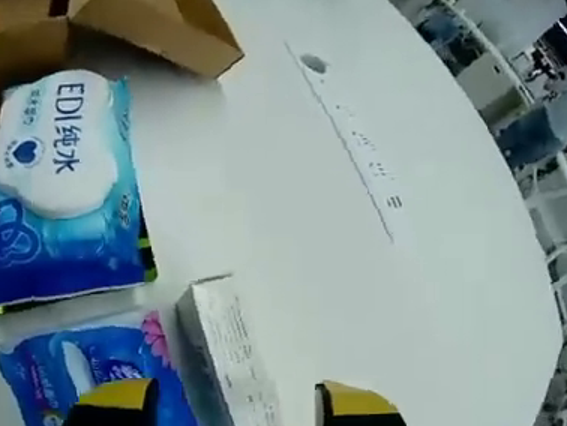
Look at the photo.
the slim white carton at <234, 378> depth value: 13.6 centimeters
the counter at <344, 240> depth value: 28.7 centimeters
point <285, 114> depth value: 32.3 centimeters
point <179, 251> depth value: 21.1 centimeters
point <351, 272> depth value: 27.6 centimeters
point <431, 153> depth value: 44.9 centimeters
